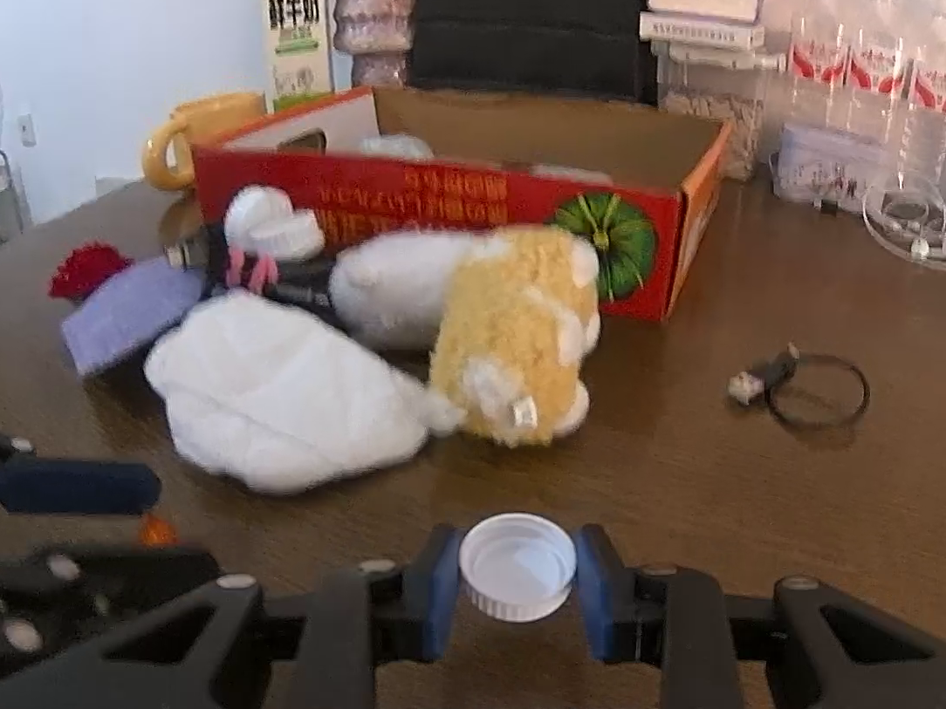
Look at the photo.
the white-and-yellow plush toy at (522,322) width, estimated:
5.7 centimetres
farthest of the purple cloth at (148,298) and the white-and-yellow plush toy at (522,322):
the purple cloth
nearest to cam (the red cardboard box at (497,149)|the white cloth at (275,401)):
the white cloth
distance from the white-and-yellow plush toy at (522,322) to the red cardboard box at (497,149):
37.3 centimetres
